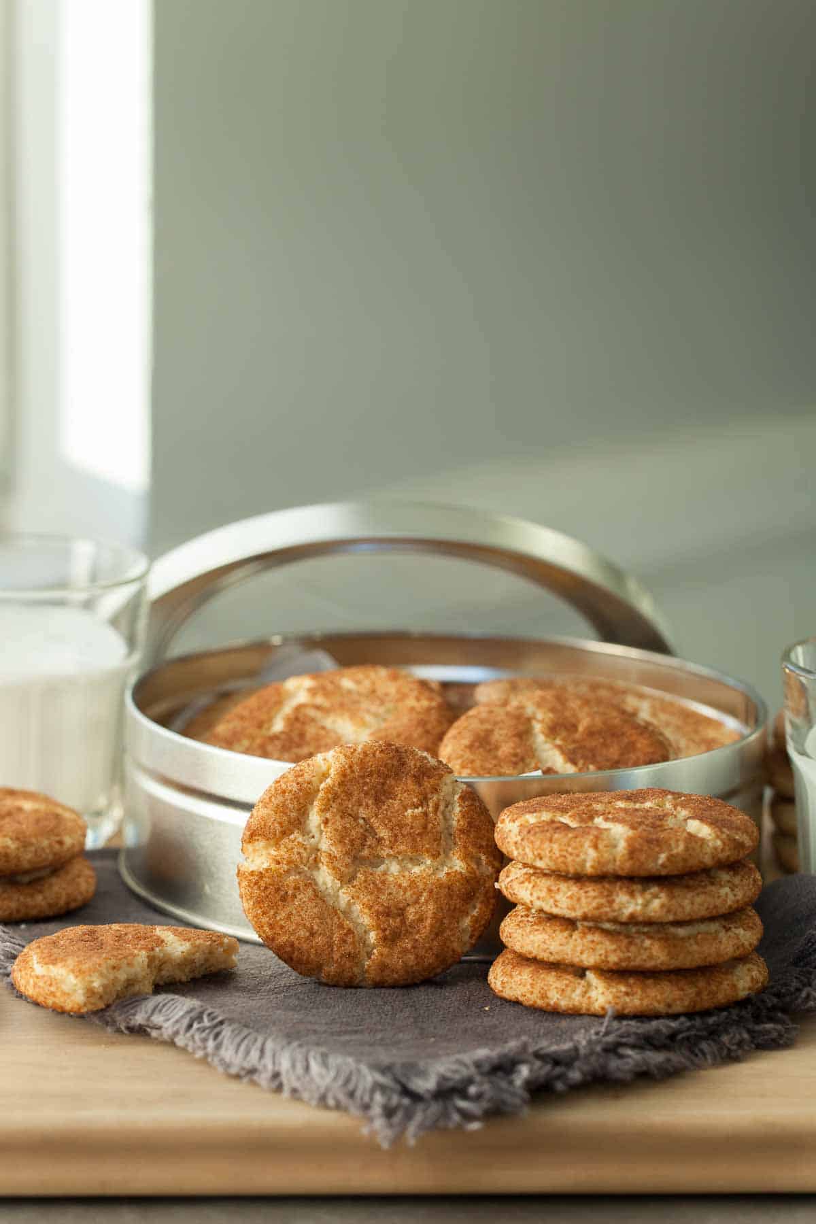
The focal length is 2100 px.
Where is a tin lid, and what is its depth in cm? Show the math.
Location: (402, 535)
Edges: (166, 553), (651, 598)
Size in the image = √((651 − 166)² + (598 − 553)²) = 487 px
Actual size ≈ 16.1 cm
Distance = focal length × actual size ÷ size in the image = 2100 × 16.1 ÷ 487 = 69.4 cm
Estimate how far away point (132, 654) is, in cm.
69.5
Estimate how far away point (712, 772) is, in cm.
58.9
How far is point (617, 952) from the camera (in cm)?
50.6
